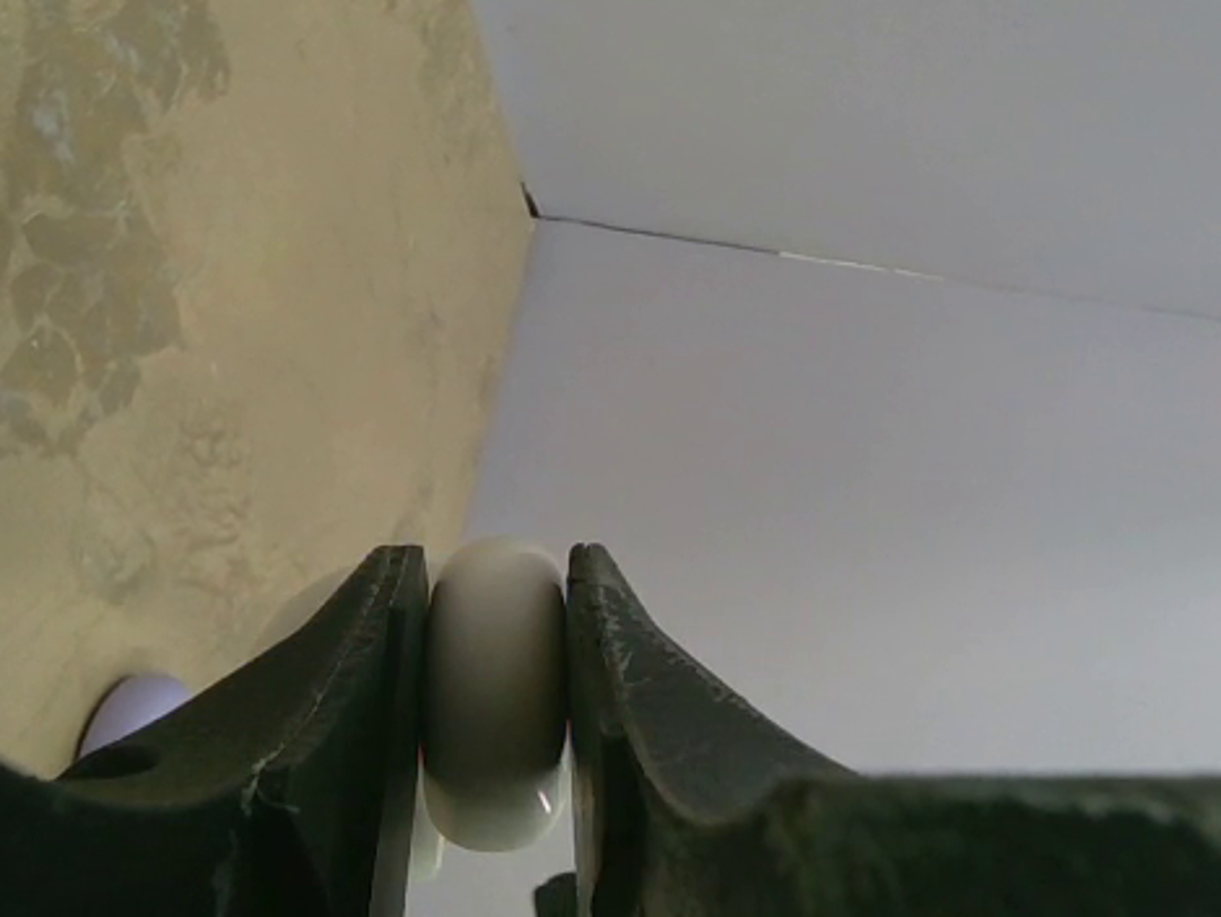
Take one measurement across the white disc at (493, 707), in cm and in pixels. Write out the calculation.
Real size ≈ 4.1 cm
Endpoints: (493, 539), (493, 850)
Size in pixels = 850 − 539 = 311 px
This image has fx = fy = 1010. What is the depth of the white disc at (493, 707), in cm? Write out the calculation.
Depth = focal length × real size ÷ size in pixels = 1010 × 4.1 ÷ 311 = 13.3 cm
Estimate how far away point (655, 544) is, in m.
0.809
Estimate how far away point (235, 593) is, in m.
0.410
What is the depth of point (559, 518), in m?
0.822
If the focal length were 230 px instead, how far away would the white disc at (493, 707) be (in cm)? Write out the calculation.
Depth = focal length × real size ÷ size in pixels = 230 × 4.1 ÷ 311 = 3.0 cm
